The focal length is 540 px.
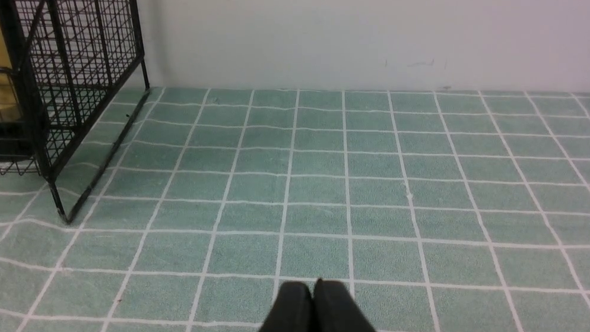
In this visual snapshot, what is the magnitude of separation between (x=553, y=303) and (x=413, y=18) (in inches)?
12.09

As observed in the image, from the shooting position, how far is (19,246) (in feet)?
1.20

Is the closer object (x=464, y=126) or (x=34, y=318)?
(x=34, y=318)

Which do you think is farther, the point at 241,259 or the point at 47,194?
the point at 47,194

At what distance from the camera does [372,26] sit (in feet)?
1.75

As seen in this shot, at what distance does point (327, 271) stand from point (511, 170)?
7.58 inches

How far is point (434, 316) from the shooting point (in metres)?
0.31

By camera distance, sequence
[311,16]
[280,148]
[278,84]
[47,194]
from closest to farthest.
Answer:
[47,194]
[280,148]
[311,16]
[278,84]

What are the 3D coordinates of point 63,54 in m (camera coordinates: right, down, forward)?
(-0.165, -0.080, 0.389)

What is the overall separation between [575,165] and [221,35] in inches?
13.63

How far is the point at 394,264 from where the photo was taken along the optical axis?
0.35 meters

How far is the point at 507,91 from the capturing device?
1.834 feet

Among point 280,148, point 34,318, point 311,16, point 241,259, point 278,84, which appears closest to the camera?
point 34,318

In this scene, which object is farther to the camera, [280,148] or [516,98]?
[516,98]

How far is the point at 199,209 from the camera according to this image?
402mm

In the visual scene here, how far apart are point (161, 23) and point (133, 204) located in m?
0.22

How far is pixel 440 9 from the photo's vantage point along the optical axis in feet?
1.71

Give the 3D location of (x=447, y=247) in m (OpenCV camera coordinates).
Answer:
(0.103, 0.055, 0.363)

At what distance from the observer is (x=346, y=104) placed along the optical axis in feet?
1.78

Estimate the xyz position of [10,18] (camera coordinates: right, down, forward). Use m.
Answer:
(-0.167, -0.087, 0.320)

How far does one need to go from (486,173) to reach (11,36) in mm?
351

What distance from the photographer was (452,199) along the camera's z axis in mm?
408

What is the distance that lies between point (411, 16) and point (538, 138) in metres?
0.16
